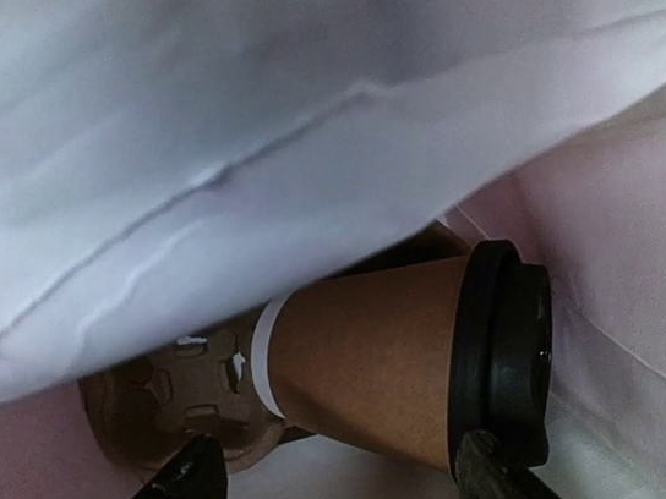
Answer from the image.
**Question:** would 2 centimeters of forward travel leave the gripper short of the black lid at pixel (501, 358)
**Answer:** no

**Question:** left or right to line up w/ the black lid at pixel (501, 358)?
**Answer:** right

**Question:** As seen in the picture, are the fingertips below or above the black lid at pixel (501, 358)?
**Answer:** below

